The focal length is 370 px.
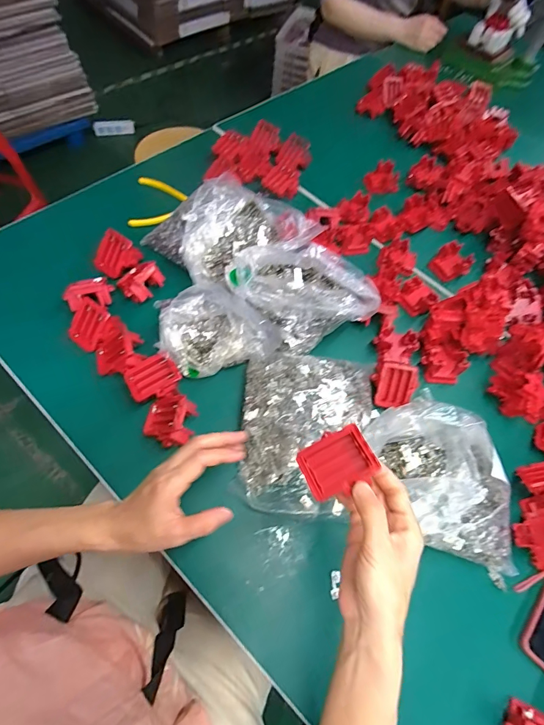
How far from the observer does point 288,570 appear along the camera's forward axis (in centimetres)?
43.5

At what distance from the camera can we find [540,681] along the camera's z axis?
40.9cm

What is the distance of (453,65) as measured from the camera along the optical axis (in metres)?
1.062

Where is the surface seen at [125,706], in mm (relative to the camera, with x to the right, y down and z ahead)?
(-119, 280, 303)

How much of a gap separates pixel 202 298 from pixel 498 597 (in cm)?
53.5

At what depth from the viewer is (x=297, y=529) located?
0.455 metres

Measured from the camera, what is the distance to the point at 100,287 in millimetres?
544

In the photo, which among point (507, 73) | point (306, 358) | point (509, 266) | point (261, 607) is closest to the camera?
point (261, 607)

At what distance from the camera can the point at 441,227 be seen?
73.5 centimetres

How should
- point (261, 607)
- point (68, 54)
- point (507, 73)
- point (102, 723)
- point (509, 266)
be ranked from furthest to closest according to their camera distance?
point (68, 54), point (507, 73), point (509, 266), point (261, 607), point (102, 723)

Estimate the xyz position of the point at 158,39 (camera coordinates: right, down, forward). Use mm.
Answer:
(-673, -1907, 2198)

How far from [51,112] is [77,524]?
6.357 feet

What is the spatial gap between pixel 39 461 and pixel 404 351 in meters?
1.115

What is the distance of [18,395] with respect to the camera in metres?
1.198

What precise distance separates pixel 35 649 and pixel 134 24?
9.549 feet

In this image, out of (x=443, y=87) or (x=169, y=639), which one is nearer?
(x=169, y=639)

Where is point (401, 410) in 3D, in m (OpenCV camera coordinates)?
(0.168, 0.062, 0.484)

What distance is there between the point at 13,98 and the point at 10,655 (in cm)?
200.0

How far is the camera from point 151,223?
657 millimetres

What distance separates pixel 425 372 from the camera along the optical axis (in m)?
0.571

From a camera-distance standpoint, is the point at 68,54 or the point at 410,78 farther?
the point at 68,54

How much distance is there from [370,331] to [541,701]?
477mm

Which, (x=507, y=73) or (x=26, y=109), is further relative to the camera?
(x=26, y=109)
